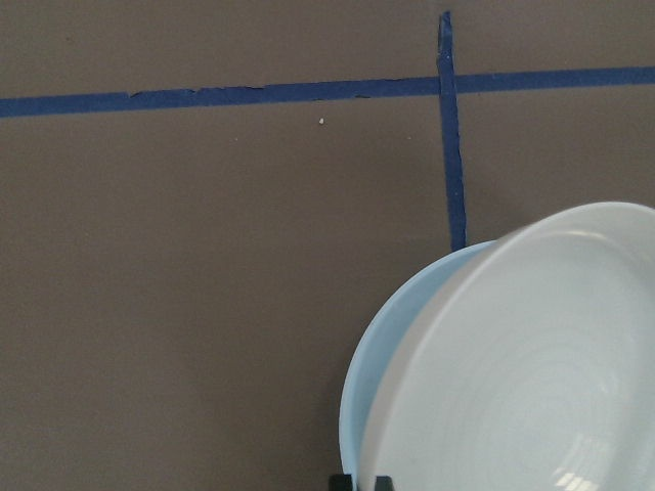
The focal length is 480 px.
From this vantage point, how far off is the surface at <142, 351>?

Around 24.8 centimeters

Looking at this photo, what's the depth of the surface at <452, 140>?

Around 25.9 centimeters

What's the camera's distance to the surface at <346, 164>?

Around 25.5 centimeters

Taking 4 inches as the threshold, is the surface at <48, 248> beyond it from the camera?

Yes

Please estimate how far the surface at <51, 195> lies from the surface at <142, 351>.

Around 9.2 centimeters

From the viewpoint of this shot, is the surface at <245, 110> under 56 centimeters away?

Yes

